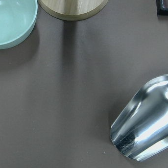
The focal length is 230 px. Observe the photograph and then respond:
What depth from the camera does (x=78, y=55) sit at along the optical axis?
41.2 centimetres

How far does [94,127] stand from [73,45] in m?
0.151

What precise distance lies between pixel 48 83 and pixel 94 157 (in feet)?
0.476

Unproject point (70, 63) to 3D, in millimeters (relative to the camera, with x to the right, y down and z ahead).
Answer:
(-25, -37, 407)

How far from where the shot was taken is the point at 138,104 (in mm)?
363

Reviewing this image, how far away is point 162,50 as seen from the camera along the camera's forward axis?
420 millimetres

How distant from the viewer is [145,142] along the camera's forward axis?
1.181 ft

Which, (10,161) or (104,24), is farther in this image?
(104,24)

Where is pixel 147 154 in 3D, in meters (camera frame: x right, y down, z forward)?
(0.095, 0.106, 0.349)

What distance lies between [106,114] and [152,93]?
0.079 meters

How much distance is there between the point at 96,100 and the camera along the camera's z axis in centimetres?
39.1

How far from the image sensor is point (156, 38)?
42.6cm

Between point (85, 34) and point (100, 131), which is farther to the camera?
point (85, 34)

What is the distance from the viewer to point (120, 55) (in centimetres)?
41.5

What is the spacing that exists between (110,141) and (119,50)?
16.1 cm

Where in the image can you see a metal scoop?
[158,117]

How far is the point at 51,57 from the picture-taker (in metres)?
0.408

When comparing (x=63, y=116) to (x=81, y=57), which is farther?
(x=81, y=57)
